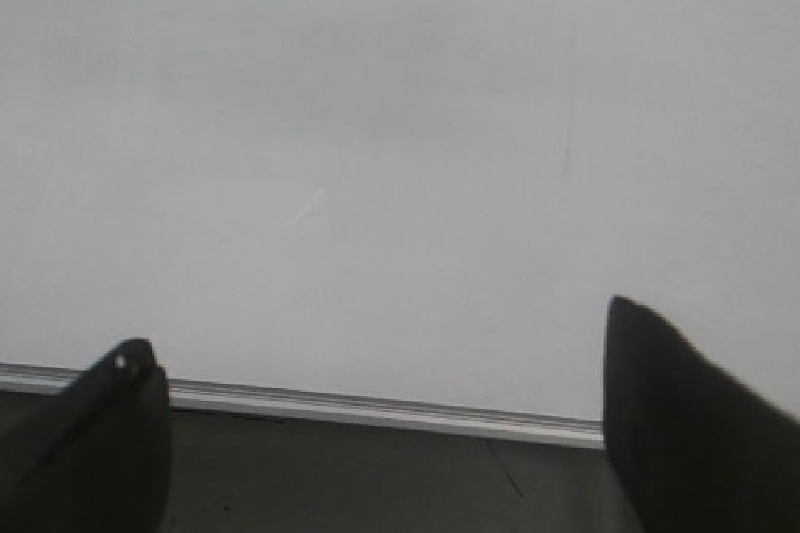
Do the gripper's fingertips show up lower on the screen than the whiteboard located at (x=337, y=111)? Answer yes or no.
Yes.
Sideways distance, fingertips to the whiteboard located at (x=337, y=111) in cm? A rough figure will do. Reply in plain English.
It comes to 2 centimetres to the left.
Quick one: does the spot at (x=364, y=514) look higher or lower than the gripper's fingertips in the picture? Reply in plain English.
In the picture, the spot at (x=364, y=514) appears lower than the gripper's fingertips.
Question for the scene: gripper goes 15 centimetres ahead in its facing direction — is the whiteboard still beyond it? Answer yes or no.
yes
